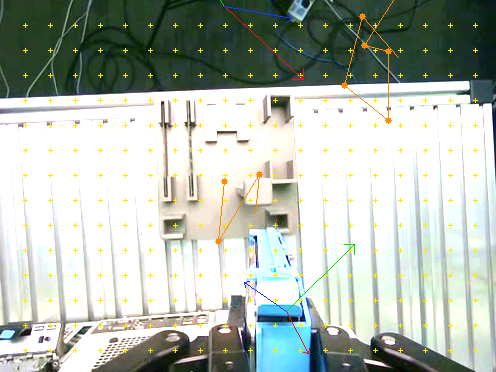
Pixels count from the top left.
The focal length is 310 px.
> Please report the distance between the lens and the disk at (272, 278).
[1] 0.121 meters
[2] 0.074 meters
1
